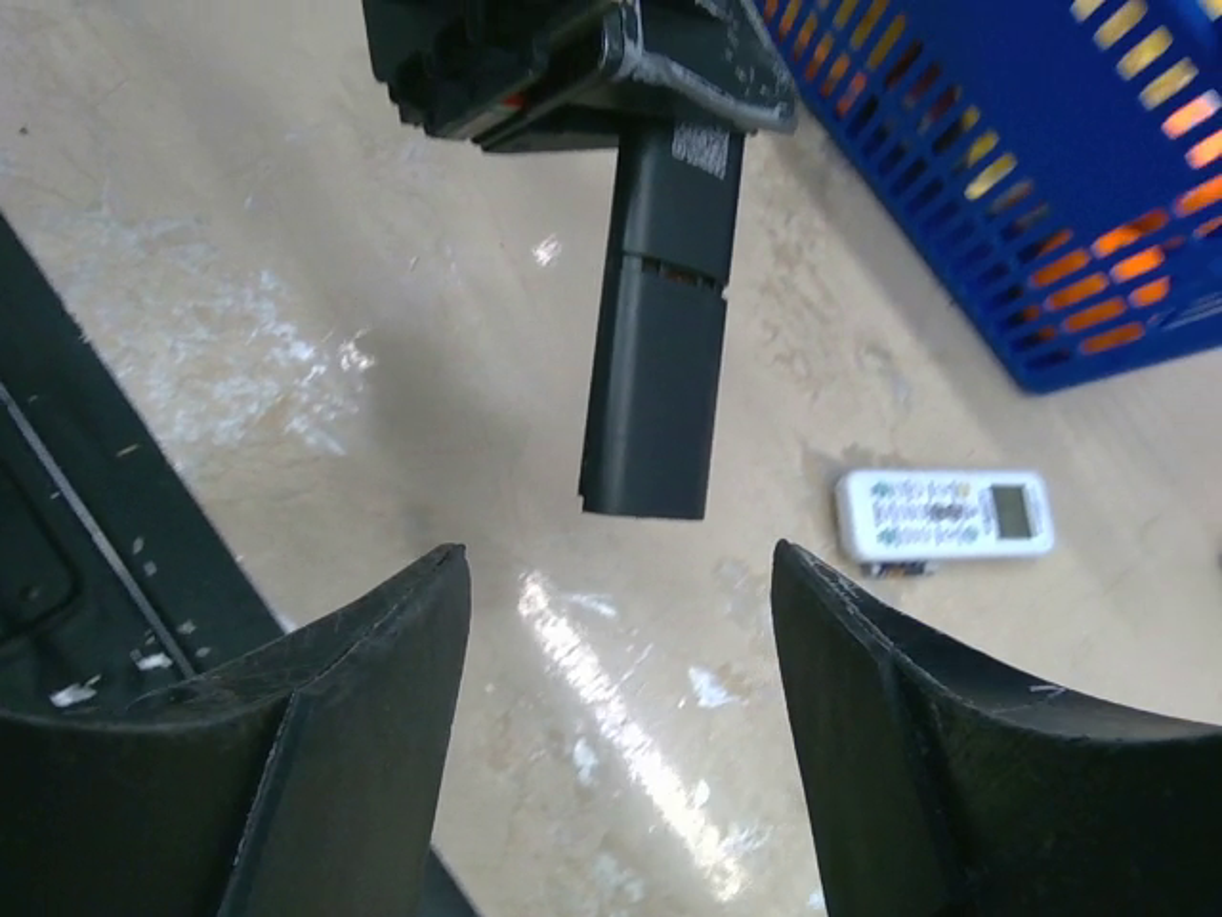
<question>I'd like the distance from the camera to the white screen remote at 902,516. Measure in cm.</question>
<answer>around 39.6 cm</answer>
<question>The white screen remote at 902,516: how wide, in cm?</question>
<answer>around 4.9 cm</answer>
